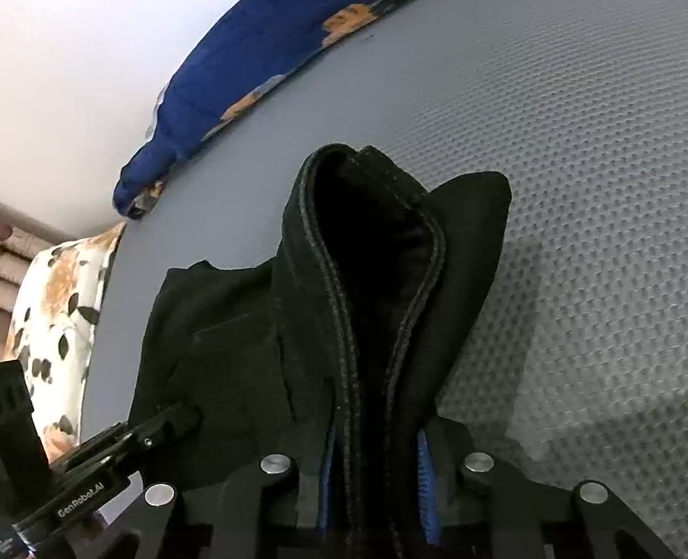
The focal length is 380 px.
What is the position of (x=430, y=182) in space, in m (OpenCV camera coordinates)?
(0.048, -0.055, 0.208)

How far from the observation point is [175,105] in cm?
45.5

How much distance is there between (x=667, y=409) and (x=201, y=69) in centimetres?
53.0

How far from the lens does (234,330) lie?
0.21 metres

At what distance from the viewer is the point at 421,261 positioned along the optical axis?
12.1 cm

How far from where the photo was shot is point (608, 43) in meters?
0.15

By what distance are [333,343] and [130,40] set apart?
0.63 metres

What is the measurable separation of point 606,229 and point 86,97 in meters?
0.80

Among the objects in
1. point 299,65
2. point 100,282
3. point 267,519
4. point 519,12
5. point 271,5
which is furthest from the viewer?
point 100,282

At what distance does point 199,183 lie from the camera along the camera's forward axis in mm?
494

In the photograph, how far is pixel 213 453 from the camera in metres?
0.19

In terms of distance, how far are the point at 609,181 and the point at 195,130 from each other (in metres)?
0.50

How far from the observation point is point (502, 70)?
203mm

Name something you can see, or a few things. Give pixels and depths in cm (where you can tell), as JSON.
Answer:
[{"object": "pants", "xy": [375, 304]}, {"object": "floral pillow", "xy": [57, 317], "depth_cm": 68.1}]

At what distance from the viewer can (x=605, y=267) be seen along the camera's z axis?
0.13 meters

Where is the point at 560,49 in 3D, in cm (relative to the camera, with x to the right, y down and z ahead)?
(12.8, -14.3, 17.7)

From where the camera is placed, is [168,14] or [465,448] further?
[168,14]
